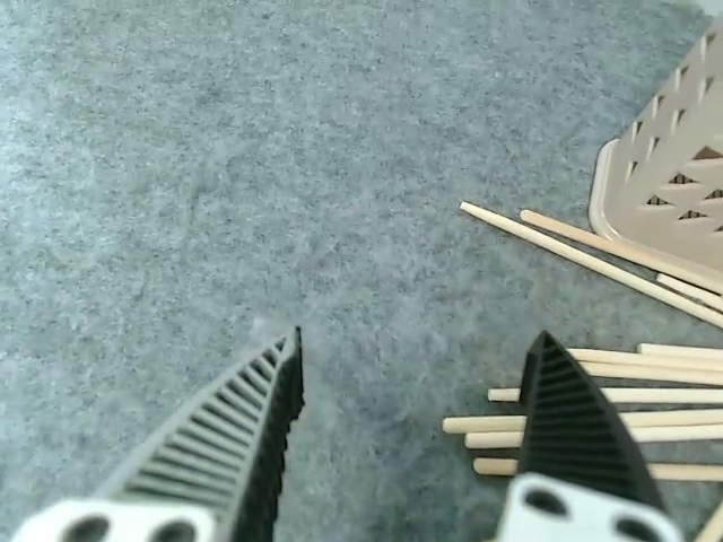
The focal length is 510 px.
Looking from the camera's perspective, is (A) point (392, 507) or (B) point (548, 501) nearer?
(B) point (548, 501)

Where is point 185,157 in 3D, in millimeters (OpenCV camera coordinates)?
(-75, -50, 217)

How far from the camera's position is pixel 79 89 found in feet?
0.76

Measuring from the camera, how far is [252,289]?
0.643 feet

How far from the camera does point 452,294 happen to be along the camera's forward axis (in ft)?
0.65

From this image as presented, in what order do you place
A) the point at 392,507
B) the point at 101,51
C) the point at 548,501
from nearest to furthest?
the point at 548,501 → the point at 392,507 → the point at 101,51

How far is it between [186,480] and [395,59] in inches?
8.69

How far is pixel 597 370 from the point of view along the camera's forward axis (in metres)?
0.19

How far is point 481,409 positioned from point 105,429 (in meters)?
0.13

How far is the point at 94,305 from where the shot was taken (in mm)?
195

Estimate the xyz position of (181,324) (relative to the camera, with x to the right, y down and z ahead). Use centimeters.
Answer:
(-6.8, 1.9, 19.2)

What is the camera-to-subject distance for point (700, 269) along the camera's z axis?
8.19 inches

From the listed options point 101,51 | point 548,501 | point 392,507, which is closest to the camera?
point 548,501

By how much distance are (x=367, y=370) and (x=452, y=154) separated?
0.10 m

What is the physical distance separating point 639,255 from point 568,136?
0.06 meters

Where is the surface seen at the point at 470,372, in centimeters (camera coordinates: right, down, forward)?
(4.0, 3.6, 18.7)

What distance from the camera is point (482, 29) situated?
26.4cm

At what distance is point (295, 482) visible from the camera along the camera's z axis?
0.17 metres

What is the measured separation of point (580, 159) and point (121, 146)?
7.91 inches

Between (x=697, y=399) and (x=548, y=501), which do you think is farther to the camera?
(x=697, y=399)

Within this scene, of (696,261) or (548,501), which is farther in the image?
(696,261)

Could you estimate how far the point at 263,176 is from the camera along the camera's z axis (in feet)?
0.71

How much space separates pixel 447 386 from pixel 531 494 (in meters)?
0.11
